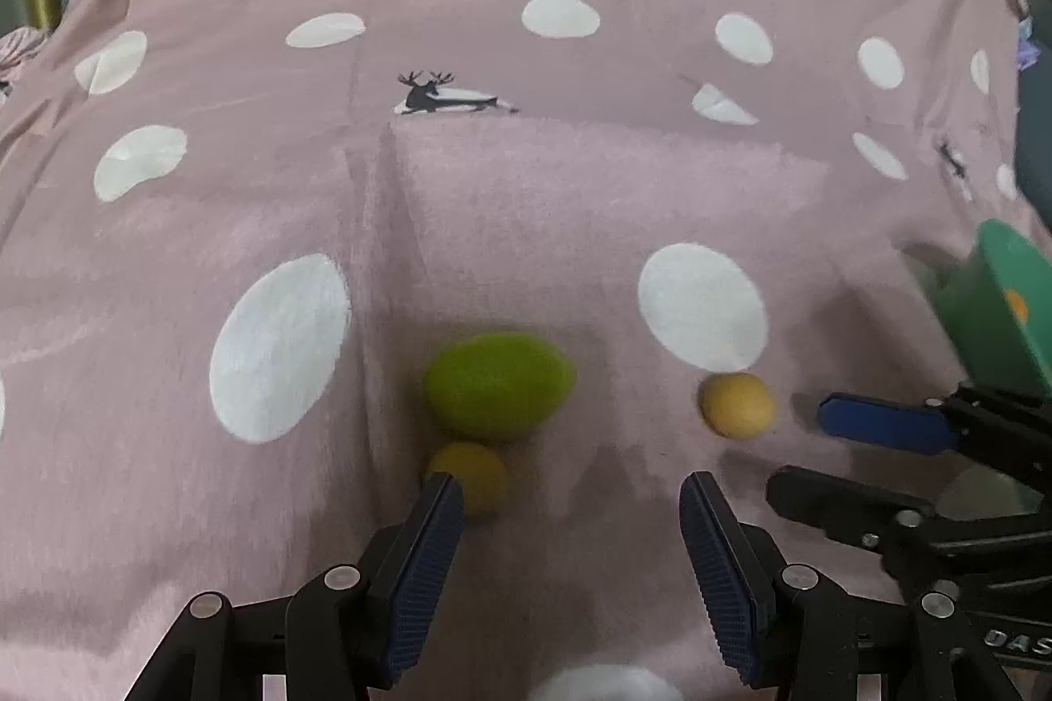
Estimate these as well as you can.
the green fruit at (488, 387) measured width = 4.1 cm
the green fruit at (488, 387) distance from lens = 14.5 cm
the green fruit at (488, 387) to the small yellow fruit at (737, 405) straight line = 9.3 cm
